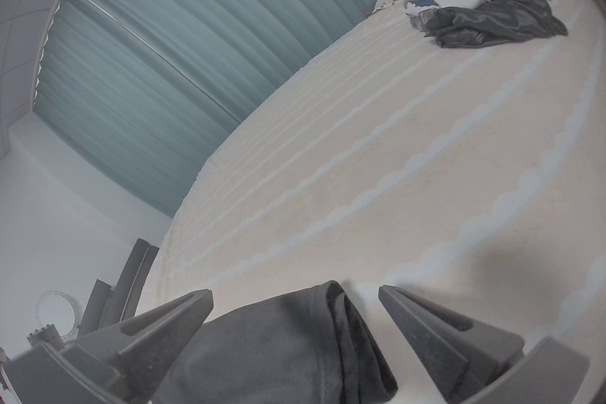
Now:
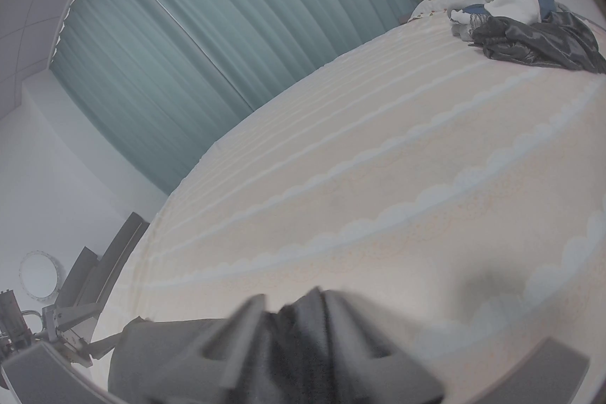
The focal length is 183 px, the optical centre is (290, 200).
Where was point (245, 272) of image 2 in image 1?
[262, 263]
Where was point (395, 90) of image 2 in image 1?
[361, 94]
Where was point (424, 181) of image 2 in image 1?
[383, 171]
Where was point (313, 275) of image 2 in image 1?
[311, 252]
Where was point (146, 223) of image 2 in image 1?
[154, 247]
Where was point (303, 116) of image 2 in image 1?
[288, 126]
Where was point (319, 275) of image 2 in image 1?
[315, 250]
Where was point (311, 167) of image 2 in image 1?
[300, 172]
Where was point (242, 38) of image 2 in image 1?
[218, 54]
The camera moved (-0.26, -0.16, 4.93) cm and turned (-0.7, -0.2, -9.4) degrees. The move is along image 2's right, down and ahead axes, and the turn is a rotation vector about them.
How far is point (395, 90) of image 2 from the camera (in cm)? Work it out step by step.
Same point in image 1: (361, 94)
Lens distortion: too large to triangulate
Depth by eye ≈ 21.6 cm
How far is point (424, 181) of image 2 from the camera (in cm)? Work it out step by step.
Same point in image 1: (383, 171)
Lens distortion: too large to triangulate
Depth by eye ≈ 10.9 cm
